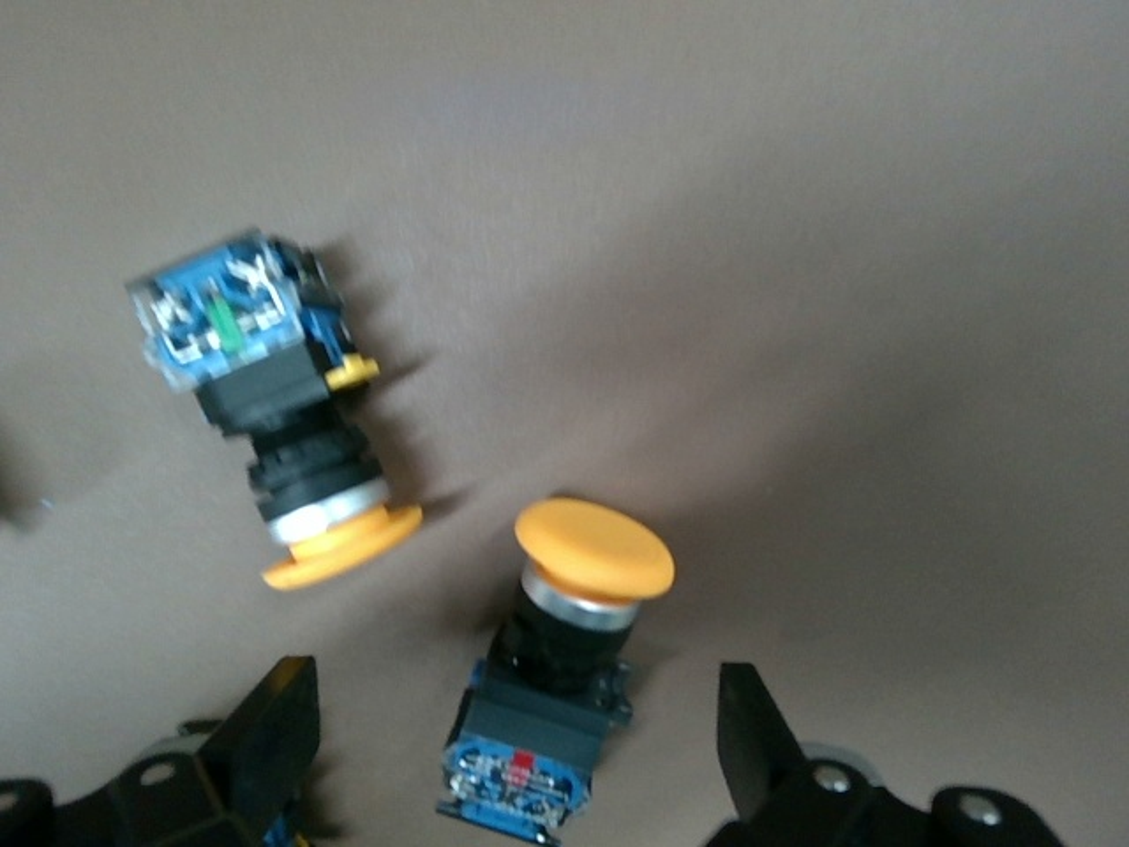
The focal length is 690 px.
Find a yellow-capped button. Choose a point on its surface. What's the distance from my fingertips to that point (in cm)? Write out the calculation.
Where the fingertips would meet: pixel (524, 674), depth: about 16.4 cm
Yellow-capped button: pixel (590, 551), depth: about 14.9 cm
Ahead = object depth - fingertip depth = 14.9 - 16.4 = -1.5 cm
Right of the fingertips: about 1.5 cm
Down from the fingertips: about -3.2 cm
Distance = sqrt(ahead^2 + right^2 + down^2) = sqrt((-1.5)^2 + 1.5^2 + (-3.2)^2) = 3.8 cm
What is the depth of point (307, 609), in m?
0.186
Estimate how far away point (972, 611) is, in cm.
17.6
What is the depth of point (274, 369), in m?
0.147
